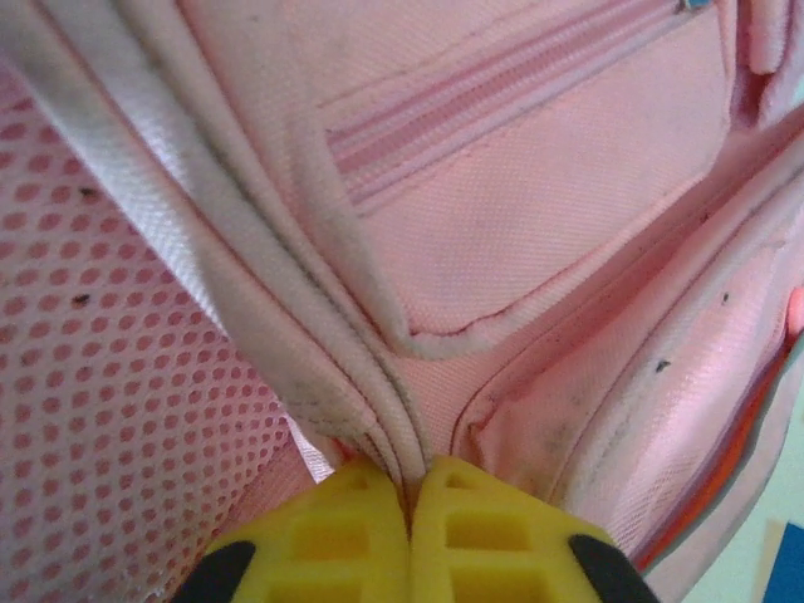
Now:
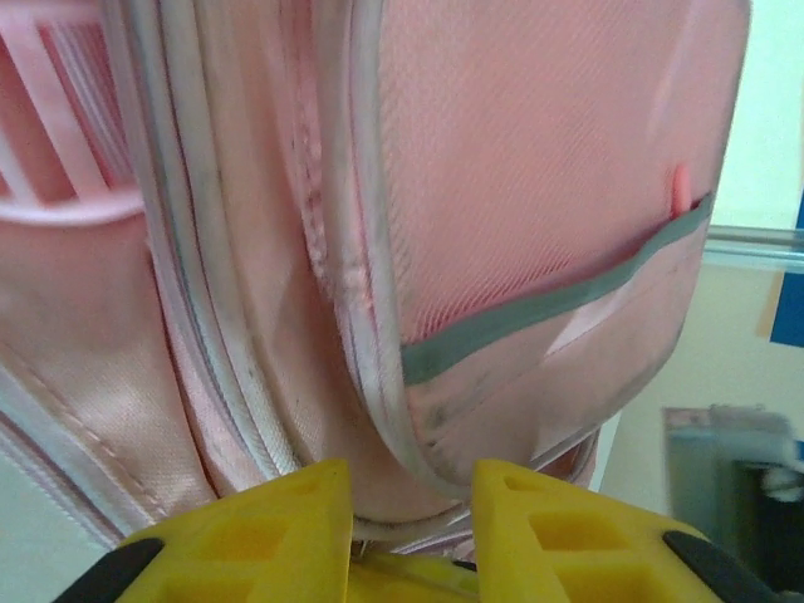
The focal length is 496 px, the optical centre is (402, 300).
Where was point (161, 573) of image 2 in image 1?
on the gripper
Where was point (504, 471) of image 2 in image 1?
on the gripper
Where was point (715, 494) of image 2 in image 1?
out of view
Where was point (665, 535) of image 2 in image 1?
on the gripper
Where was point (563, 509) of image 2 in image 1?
on the gripper
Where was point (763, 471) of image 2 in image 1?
out of view
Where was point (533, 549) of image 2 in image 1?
on the gripper
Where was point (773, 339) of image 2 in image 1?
out of view
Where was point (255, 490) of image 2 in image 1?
on the gripper
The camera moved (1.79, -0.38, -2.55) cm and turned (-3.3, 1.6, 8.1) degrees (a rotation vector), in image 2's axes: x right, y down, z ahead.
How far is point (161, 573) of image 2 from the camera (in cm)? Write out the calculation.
In image 1: it moves with the camera, so can't triangulate
Depth: about 5.7 cm
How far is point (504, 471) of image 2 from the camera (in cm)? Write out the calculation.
In image 1: it moves with the camera, so can't triangulate
Depth: about 8.3 cm
